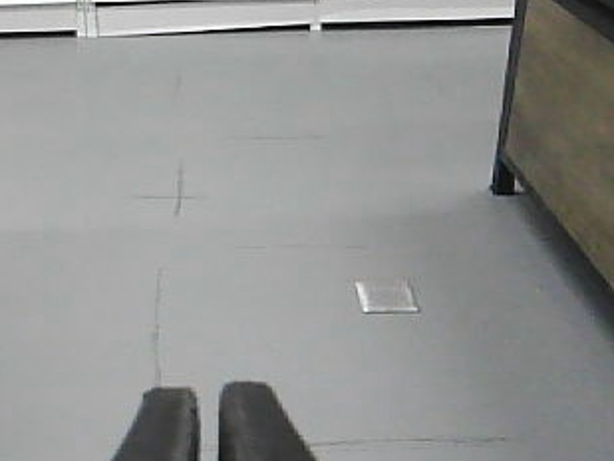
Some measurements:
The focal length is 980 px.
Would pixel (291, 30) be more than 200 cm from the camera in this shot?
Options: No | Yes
Yes

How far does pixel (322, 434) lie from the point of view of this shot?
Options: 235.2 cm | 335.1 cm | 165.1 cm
165.1 cm

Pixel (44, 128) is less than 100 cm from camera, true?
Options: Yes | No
No

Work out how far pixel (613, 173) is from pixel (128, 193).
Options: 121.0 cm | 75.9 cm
121.0 cm

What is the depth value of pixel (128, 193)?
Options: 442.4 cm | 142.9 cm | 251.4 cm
251.4 cm

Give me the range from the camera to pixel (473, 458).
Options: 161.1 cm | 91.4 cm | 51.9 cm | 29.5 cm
161.1 cm

